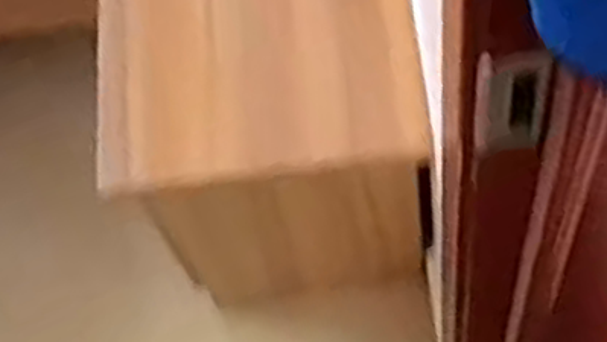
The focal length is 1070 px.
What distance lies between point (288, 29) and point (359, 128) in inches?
5.36

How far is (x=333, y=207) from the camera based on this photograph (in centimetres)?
123.2

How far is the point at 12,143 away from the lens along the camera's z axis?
158.4cm

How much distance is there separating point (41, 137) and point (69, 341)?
0.295 metres

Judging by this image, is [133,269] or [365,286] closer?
[365,286]

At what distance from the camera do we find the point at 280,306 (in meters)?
1.497

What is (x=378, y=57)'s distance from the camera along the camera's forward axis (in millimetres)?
1127

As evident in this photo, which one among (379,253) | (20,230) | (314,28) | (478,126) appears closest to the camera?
(478,126)

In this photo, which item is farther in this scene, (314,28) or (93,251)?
(93,251)

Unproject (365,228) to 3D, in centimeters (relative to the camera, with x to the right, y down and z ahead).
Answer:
(7.7, 7.1, 131.1)

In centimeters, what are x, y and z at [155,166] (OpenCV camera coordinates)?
(-14.0, -0.5, 104.5)

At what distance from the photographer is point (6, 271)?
153.3cm

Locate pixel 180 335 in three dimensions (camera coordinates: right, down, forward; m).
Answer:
(-0.174, 0.234, 1.571)

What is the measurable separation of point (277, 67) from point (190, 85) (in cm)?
9.0

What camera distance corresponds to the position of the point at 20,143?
1.587 metres

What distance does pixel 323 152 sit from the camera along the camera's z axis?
1.059 meters

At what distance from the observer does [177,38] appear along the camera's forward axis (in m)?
1.141

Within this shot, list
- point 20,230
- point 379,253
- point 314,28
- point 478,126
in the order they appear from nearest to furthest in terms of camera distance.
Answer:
1. point 478,126
2. point 314,28
3. point 379,253
4. point 20,230

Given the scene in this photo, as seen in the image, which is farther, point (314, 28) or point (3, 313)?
point (3, 313)

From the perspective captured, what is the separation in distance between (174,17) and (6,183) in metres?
0.533

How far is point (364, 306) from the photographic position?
145.7cm

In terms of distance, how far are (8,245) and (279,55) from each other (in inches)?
24.14

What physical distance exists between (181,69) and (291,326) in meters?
0.502
